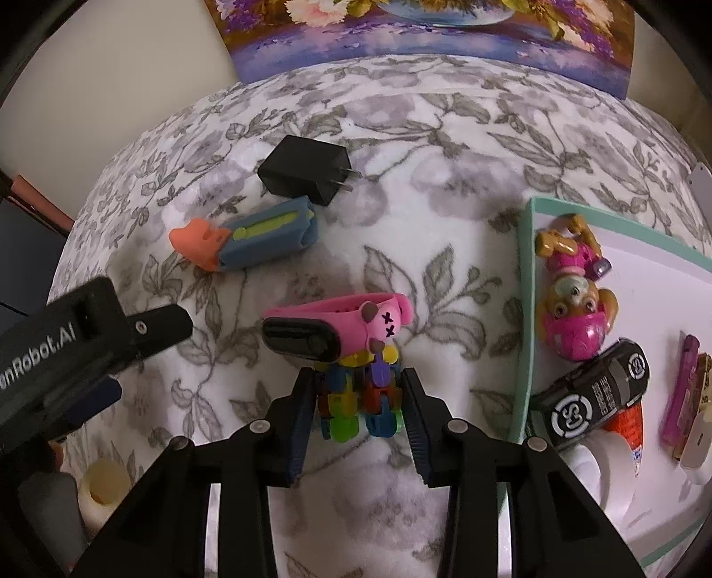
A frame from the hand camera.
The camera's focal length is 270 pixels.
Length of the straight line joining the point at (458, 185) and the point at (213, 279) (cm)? 18.2 cm
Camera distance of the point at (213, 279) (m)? 0.180 m
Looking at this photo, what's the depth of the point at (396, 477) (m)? 0.118 m
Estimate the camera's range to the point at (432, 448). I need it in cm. 7.0 cm
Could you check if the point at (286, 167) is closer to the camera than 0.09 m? No
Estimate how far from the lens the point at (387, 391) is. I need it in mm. 107 mm
